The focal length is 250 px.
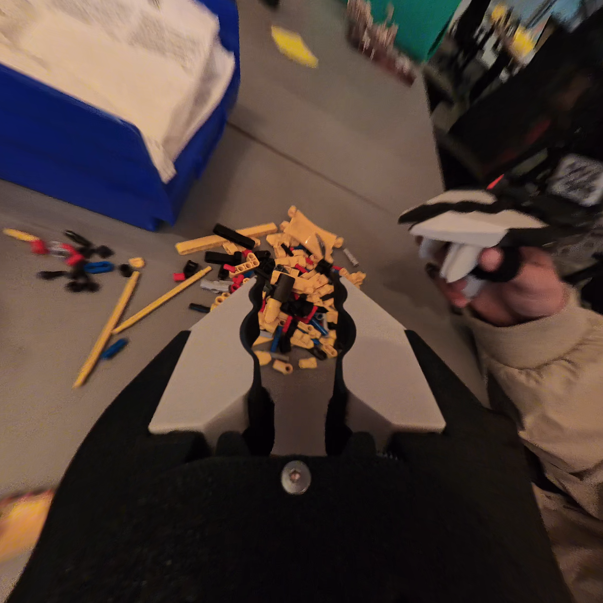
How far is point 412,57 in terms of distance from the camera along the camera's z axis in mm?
825

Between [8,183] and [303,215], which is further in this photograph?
[303,215]

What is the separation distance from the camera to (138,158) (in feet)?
0.480

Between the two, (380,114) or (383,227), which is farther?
(380,114)

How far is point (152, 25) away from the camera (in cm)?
21.0

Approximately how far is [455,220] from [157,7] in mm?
297

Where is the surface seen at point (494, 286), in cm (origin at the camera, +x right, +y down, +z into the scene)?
(19.4, -1.5, 25.4)

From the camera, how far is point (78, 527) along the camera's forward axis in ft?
0.152

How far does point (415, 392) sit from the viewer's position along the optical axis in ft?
0.233

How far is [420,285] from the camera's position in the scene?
344 mm

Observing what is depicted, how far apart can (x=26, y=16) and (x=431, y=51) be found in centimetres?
107.4

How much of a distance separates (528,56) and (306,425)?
513.5cm

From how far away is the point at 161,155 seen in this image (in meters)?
0.175

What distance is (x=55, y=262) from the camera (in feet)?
0.593

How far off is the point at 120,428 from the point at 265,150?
346mm

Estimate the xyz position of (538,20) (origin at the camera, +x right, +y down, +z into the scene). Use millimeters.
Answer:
(3646, -4328, 3898)

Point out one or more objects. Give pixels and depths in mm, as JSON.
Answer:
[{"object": "grey table", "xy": [326, 147], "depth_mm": 389}]

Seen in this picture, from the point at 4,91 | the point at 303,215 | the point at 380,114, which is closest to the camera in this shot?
the point at 4,91
